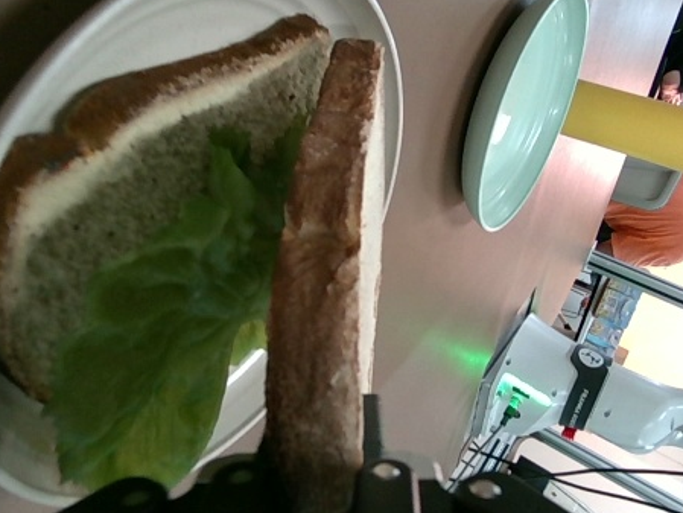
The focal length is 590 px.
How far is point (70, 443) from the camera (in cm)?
16.1
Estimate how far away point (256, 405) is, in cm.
26.7
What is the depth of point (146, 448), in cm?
17.2
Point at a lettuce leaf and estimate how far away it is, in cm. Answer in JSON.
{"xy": [165, 321], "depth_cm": 17.4}
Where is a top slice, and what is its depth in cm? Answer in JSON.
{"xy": [323, 293], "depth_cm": 12.5}
